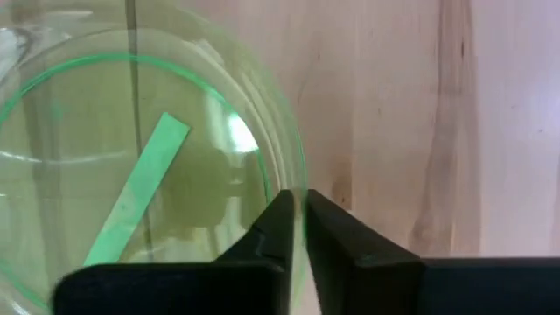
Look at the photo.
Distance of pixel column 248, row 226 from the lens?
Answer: 12 cm
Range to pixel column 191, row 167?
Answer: 12 cm
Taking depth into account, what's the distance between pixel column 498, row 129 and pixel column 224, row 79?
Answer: 11 cm
